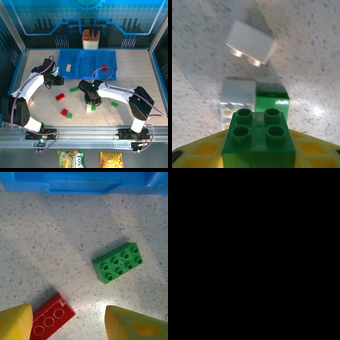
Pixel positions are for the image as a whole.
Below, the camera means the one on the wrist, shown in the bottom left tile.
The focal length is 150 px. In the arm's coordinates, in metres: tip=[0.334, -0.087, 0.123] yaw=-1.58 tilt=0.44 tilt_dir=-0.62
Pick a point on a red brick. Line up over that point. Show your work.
Red brick: at (52, 318)
Where the gripper would land: (46, 274)
Offset right in the picture ~ 0.002 m
Offset up in the picture ~ -0.052 m
Picture right, in the arm's axes = (cos(yaw), sin(yaw)) = (cos(-1.58), sin(-1.58)) = (-0.009, -1.000)
Picture up, in the arm's axes = (-sin(yaw), cos(yaw)) = (1.000, -0.009)
Move = offset right * picture right + offset up * picture up = 0.002 * (-0.009, -1.000) + (-0.052) * (1.000, -0.009) = (-0.052, -0.002) m
Target = tip + move = (0.334, -0.087) + (-0.052, -0.002) = (0.282, -0.089) m
Distance to move = sqrt((-0.052)**2 + (-0.002)**2) = 0.052 m
Lined up already (within 0.02 m)? 0.052 >= 0.02, so no
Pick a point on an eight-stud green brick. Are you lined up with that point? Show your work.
Eight-stud green brick: at (117, 261)
Where the gripper would land: (46, 274)
Offset right in the picture ~ 0.090 m
Offset up in the picture ~ 0.016 m
Picture right, in the arm's axes = (cos(yaw), sin(yaw)) = (cos(-1.58), sin(-1.58)) = (-0.009, -1.000)
Picture up, in the arm's axes = (-sin(yaw), cos(yaw)) = (1.000, -0.009)
Move = offset right * picture right + offset up * picture up = 0.090 * (-0.009, -1.000) + 0.016 * (1.000, -0.009) = (0.015, -0.090) m
Target = tip + move = (0.334, -0.087) + (0.015, -0.090) = (0.349, -0.177) m
Distance to move = sqrt(0.015**2 + (-0.090)**2) = 0.091 m
Lined up (within 0.02 m)? 0.091 >= 0.02, so no
